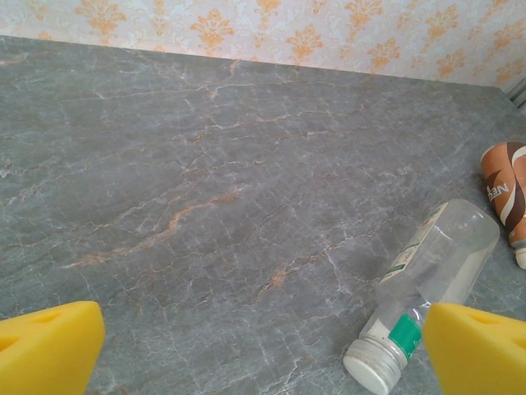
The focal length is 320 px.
- How far apart are the fingertips and the label @ <400, 263>?
- Straight-line range from the fingertips to the label @ <400, 263>: 24.0cm.
